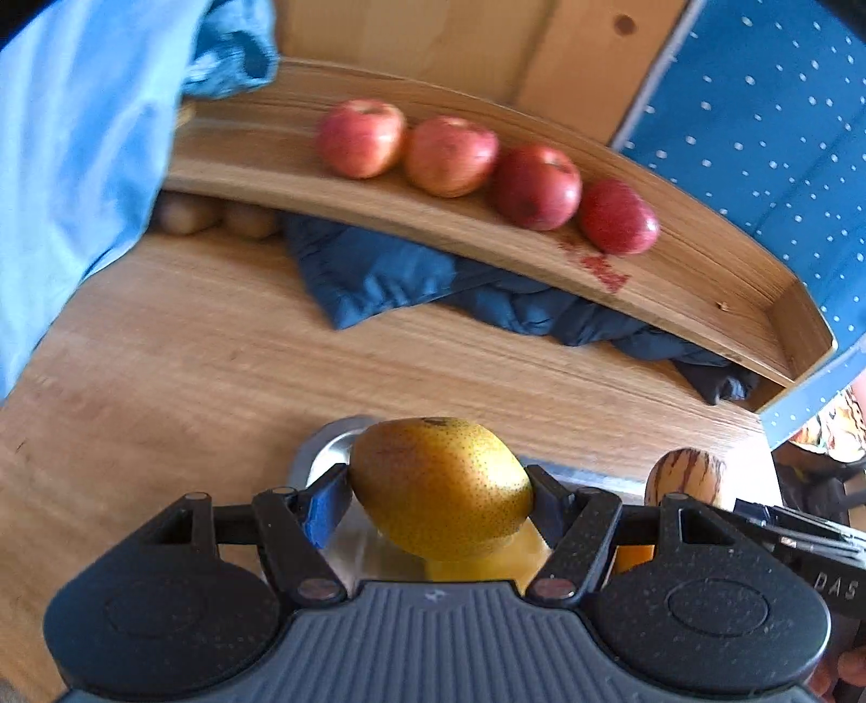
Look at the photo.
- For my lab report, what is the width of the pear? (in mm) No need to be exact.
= 59
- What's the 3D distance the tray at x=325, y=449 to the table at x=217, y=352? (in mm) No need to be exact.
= 102
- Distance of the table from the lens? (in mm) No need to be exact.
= 232
